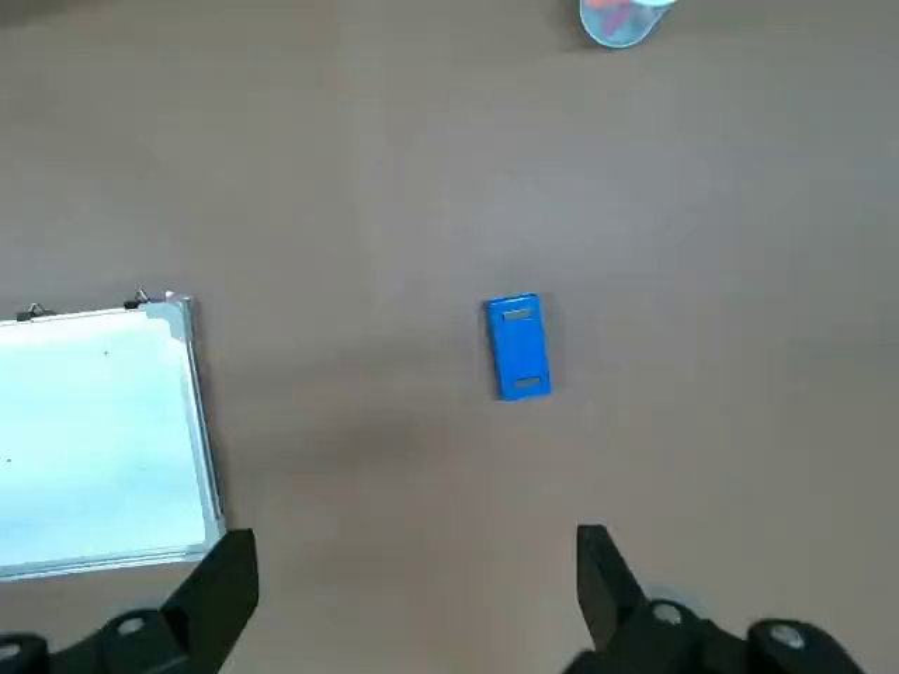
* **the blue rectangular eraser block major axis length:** 10.6 centimeters.
